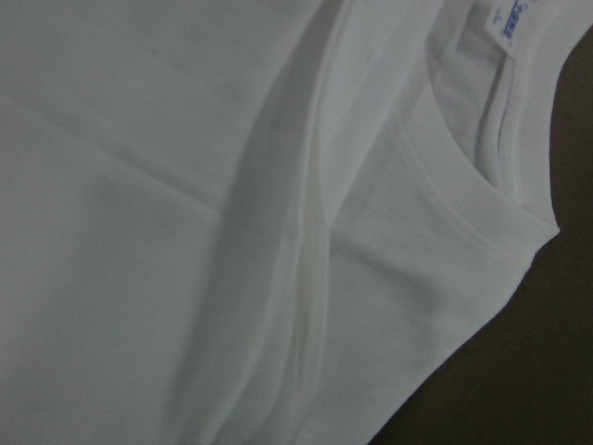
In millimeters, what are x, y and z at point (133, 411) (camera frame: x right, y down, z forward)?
(-60, 69, 156)

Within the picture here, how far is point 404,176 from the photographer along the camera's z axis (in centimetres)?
18.6

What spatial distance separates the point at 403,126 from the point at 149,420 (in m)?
0.155

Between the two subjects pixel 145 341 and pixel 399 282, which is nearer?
pixel 145 341

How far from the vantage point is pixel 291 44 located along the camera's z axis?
180 mm

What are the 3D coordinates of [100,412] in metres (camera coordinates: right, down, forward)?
(-0.071, 0.068, 0.153)

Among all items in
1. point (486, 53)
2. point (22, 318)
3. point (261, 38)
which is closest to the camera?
point (22, 318)

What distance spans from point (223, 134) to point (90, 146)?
5.0 cm

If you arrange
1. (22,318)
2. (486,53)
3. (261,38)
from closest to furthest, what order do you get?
(22,318), (261,38), (486,53)

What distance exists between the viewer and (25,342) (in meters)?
0.150

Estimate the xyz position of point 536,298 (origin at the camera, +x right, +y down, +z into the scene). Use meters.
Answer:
(0.110, 0.035, 0.197)

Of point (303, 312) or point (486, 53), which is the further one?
point (486, 53)

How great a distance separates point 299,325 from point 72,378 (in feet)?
0.277

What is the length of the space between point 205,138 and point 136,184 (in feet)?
0.103

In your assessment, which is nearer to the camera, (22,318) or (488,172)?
(22,318)

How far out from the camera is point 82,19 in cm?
16.4

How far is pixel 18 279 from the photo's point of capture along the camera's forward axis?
15.2cm

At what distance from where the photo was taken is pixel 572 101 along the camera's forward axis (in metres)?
0.211

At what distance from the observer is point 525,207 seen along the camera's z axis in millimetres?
197

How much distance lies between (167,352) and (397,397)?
0.096m

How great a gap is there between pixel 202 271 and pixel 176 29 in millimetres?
97

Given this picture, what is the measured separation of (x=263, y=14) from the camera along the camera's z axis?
0.179m

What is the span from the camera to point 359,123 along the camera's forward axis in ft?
0.602
